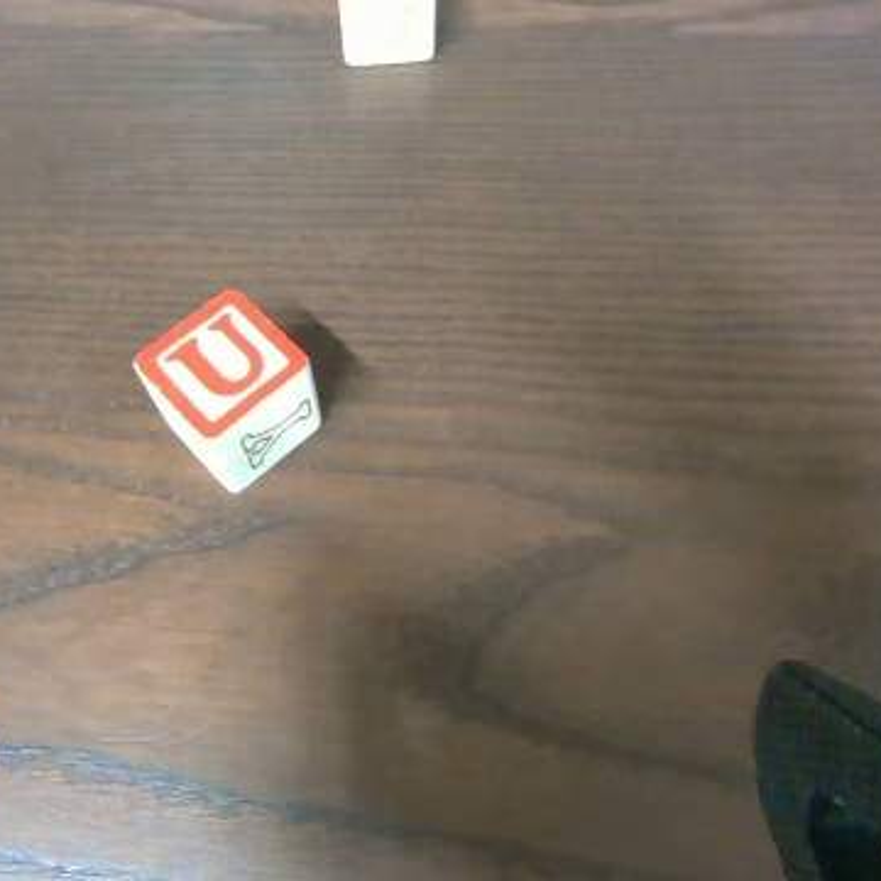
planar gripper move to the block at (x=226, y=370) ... Left by 3.0cm; up by 1.1cm
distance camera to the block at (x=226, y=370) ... 17.8cm
